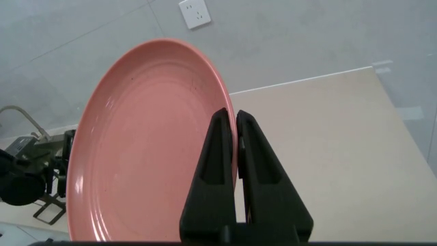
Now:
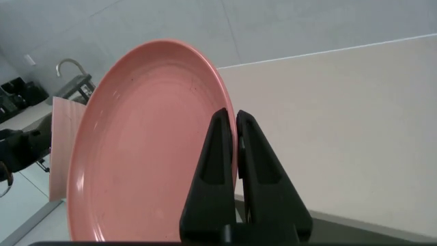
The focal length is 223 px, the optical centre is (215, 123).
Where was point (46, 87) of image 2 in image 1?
out of view
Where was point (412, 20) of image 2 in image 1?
[333, 58]
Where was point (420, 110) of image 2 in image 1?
[345, 151]
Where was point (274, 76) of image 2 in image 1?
hidden
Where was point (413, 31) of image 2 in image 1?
[336, 67]
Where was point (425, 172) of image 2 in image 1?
[350, 218]
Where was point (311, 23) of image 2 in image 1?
[252, 62]
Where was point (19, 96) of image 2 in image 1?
out of view
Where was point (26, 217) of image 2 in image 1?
out of view
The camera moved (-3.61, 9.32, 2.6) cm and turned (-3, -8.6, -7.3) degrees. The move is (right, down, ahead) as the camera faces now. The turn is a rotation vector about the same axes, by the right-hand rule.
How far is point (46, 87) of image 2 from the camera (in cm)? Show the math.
In image 1: out of view, so can't triangulate
Depth by eye ≈ 194.0 cm
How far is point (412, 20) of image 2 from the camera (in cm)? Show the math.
In image 1: (333, 58)
Lens distortion: too large to triangulate
Depth by eye ≈ 57.0 cm
